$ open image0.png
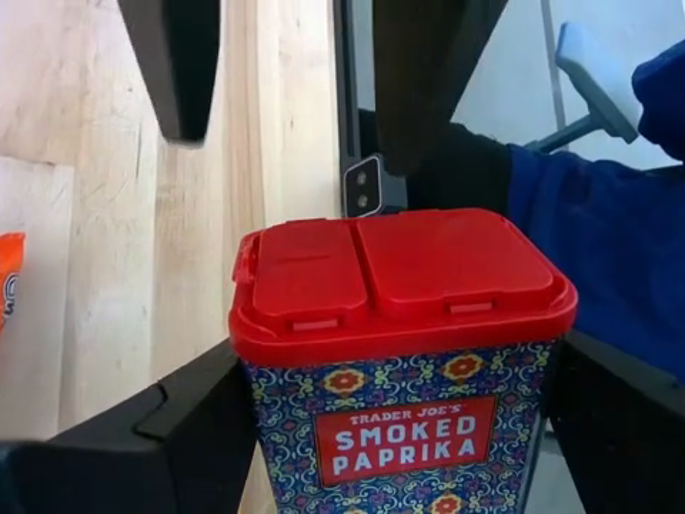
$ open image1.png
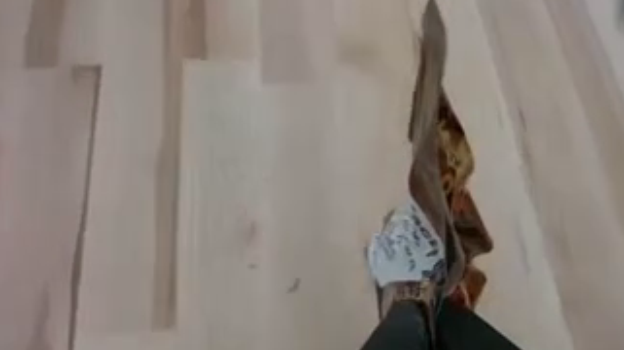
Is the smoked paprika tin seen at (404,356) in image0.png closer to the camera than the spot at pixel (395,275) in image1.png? yes
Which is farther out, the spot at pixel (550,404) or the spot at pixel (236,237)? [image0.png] the spot at pixel (236,237)
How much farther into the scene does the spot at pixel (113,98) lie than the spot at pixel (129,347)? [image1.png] 0.073 m
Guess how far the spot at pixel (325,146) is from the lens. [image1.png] 0.333 m
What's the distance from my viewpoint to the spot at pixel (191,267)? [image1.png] 0.297 m
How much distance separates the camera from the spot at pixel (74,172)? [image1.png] 0.324 m
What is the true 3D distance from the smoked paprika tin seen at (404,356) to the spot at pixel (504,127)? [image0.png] 1.904 m
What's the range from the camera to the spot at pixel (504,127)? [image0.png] 1.800 m
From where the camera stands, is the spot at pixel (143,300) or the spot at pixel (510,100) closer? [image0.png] the spot at pixel (143,300)
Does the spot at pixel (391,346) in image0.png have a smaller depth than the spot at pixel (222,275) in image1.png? yes
